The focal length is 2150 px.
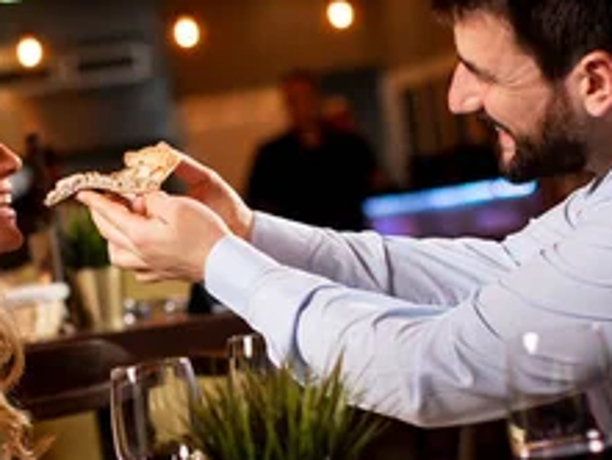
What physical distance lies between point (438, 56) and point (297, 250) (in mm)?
8630

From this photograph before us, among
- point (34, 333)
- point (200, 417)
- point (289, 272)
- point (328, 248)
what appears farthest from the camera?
point (34, 333)

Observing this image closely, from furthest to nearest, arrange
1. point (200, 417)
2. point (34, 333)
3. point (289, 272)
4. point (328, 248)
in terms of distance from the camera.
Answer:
1. point (34, 333)
2. point (328, 248)
3. point (289, 272)
4. point (200, 417)

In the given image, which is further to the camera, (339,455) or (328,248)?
(328,248)

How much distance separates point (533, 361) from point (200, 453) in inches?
19.3

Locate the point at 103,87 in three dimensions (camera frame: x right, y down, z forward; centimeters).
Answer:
(-117, -82, 1241)

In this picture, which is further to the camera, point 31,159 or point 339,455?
point 31,159

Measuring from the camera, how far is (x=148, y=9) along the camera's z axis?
1249cm

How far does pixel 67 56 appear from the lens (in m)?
12.2

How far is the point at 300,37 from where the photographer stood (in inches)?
506

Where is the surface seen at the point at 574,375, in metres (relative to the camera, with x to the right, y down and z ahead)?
(0.25, 0.13, 2.00)

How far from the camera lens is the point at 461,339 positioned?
9.72ft

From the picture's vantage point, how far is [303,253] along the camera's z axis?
3.67m

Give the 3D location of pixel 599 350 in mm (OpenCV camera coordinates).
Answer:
(273, 113, 2015)

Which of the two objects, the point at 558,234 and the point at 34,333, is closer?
the point at 558,234

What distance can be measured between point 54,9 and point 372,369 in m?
9.54

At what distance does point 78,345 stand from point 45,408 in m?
0.17

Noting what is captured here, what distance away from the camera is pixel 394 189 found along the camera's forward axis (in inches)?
460

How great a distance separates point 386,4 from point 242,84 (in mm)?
973

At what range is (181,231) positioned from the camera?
10.7 feet

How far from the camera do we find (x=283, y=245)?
12.0 feet

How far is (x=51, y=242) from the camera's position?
6053mm

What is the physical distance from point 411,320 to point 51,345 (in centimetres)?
199
